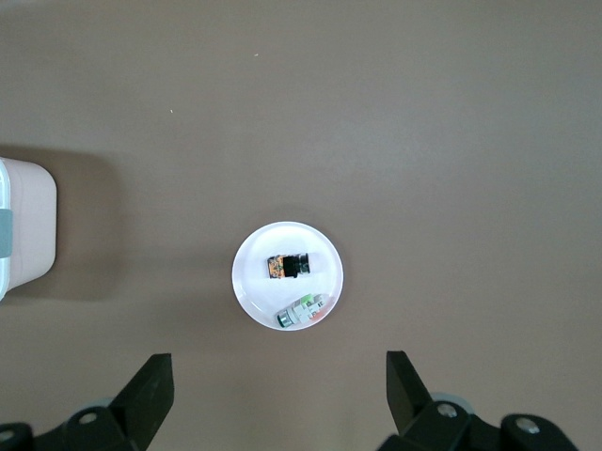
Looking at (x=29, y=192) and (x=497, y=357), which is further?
(x=497, y=357)

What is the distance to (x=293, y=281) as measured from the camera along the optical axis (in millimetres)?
620

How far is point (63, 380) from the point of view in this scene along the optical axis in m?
0.65

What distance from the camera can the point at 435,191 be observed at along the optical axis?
0.60m

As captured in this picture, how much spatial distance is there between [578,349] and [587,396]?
3.32 inches

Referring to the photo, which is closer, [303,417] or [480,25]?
[480,25]

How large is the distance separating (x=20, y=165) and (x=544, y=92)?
2.693 ft

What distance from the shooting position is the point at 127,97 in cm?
60.1

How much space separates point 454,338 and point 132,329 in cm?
56.2

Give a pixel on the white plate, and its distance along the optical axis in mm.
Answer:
[252,292], 623 mm

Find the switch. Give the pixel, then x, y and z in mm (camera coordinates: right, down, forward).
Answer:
(289, 267), at (-22, 65, 588)

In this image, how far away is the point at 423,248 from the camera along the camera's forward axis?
611 mm

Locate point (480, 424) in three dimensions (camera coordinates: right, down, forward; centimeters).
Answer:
(5.2, 5.8, 10.6)

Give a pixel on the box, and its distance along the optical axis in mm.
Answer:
[23,225], 517 mm

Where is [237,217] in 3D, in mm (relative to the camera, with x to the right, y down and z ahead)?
(-111, -16, 615)

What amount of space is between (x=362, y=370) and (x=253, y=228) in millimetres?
311

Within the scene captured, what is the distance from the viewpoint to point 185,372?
2.102ft

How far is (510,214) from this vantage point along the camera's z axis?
23.70 inches

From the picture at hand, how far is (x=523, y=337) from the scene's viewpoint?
0.62 m
